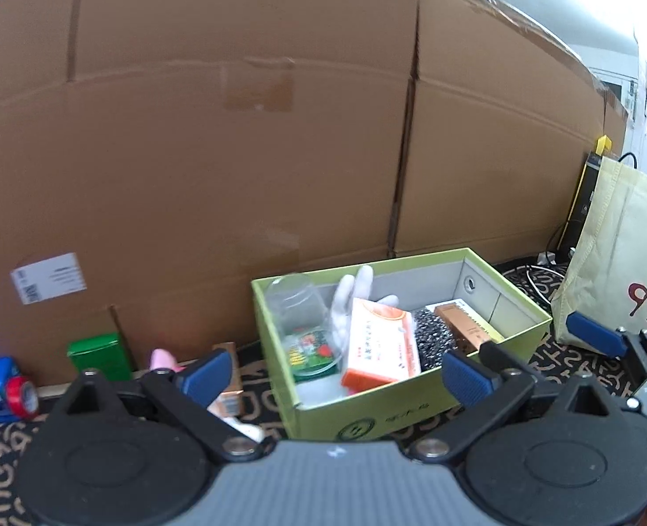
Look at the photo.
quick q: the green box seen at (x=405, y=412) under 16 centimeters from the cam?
No

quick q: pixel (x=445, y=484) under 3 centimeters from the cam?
No

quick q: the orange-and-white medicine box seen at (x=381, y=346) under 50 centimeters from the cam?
Yes

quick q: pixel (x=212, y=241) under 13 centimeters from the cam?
No

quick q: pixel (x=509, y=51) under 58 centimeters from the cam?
Yes

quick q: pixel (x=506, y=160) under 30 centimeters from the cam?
No

